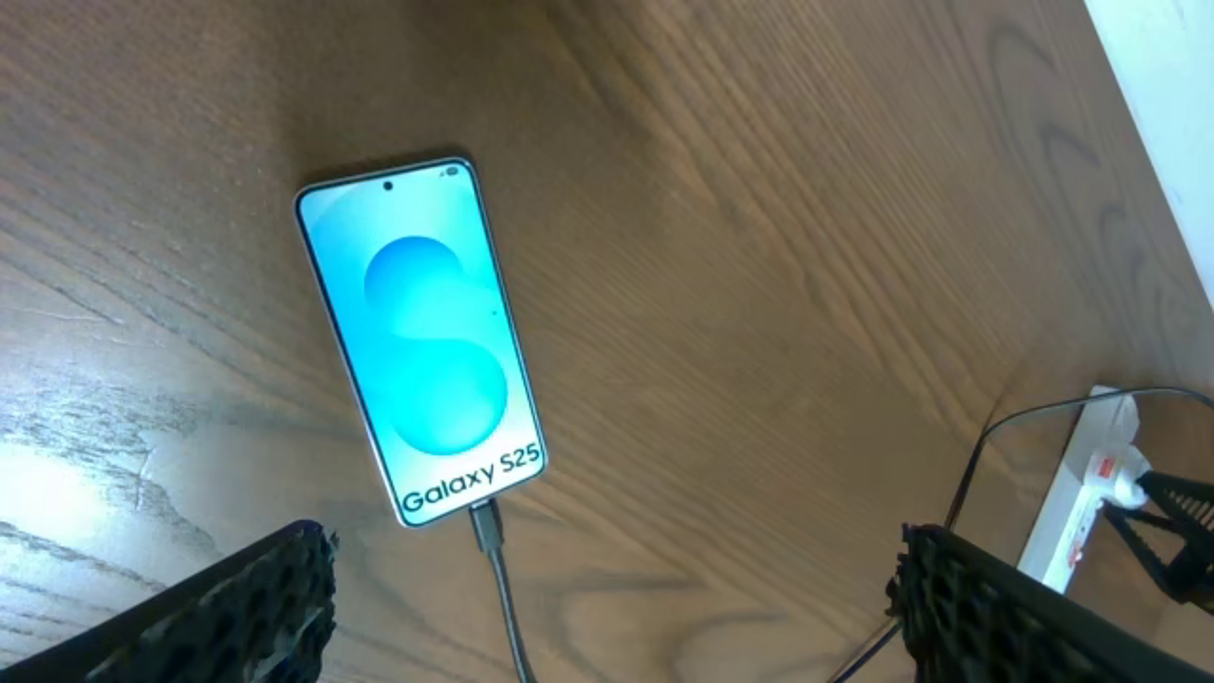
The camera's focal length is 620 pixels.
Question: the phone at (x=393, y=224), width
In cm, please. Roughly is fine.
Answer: Around 7 cm, I'd say.

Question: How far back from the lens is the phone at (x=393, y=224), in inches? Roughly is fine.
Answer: Somewhere near 9 in.

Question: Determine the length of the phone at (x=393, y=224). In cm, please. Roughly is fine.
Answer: It's about 14 cm long.

